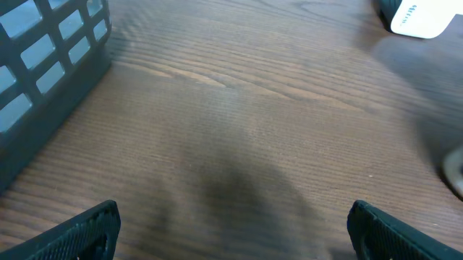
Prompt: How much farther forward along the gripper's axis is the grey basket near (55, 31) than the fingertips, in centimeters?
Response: Around 10.0 cm

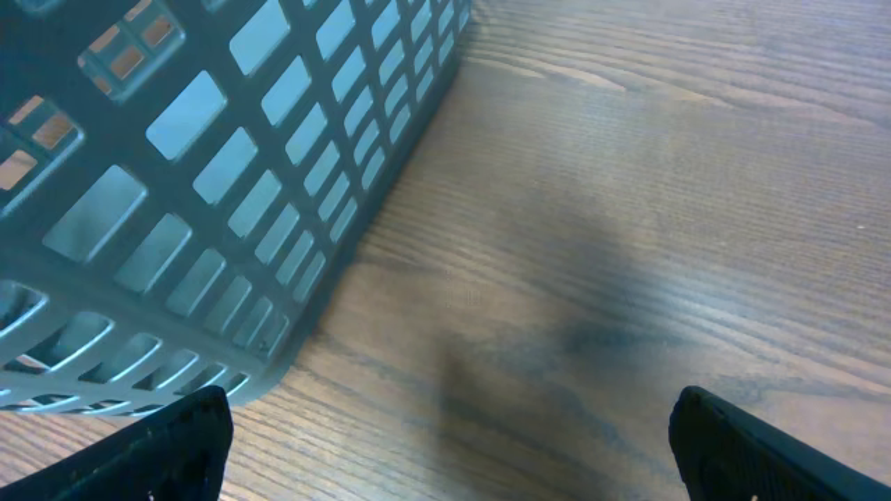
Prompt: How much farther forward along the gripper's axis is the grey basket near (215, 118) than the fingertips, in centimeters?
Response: Around 6.8 cm

